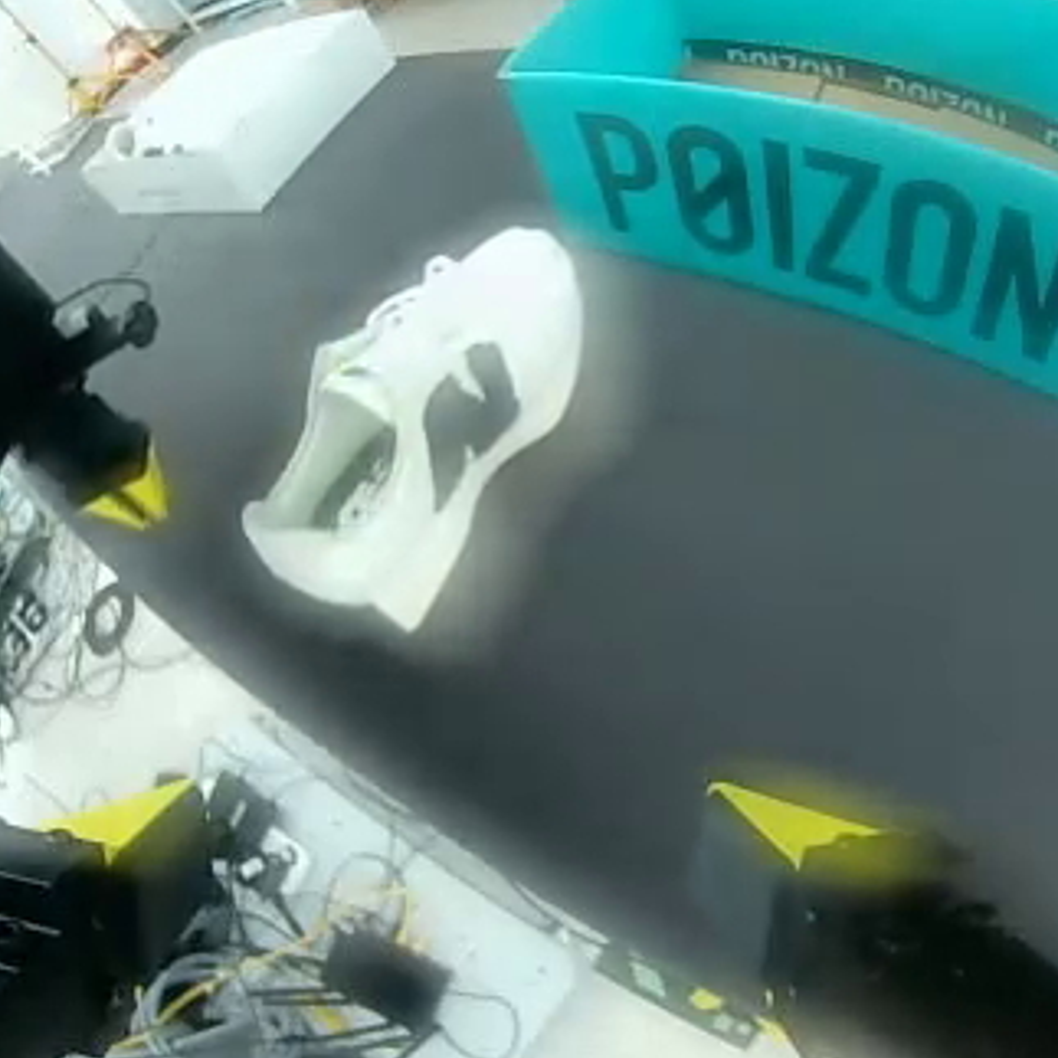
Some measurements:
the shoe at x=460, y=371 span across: 12.7 centimeters
